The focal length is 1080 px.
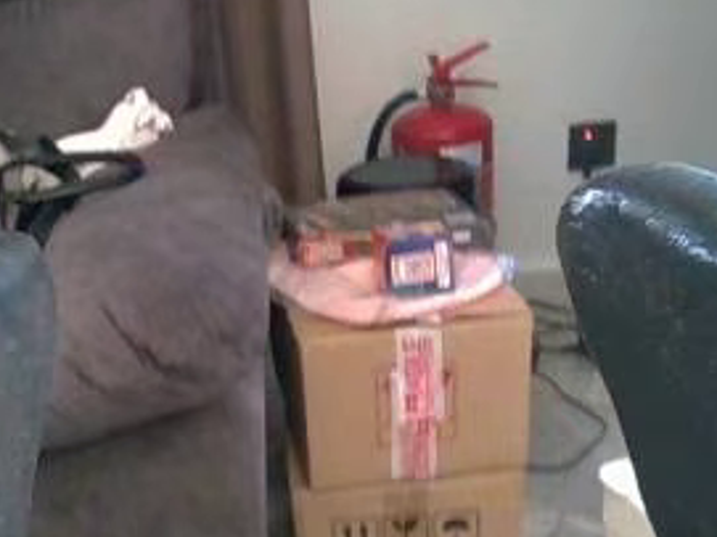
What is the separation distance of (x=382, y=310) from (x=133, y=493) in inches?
12.29

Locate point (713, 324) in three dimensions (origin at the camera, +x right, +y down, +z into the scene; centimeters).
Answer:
(2.5, 0.4, 7.8)

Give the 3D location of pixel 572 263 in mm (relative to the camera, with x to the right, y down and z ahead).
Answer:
(20, 0, 104)

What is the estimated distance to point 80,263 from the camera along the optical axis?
0.85 metres

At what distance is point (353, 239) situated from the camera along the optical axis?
3.791ft

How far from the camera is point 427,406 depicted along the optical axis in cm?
106.6

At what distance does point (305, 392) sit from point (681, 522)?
969 mm

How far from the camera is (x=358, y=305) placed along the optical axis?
3.450ft

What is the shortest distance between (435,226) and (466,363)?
142 mm

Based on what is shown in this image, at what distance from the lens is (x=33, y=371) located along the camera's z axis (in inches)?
3.37

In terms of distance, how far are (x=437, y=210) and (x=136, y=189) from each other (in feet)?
1.16

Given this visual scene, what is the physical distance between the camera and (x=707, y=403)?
0.261 ft

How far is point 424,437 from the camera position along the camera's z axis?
1078mm

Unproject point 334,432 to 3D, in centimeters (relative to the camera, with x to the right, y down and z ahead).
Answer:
(-2.6, 16.3, 106.5)

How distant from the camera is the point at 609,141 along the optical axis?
178.8 centimetres

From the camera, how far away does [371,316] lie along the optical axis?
103.7cm
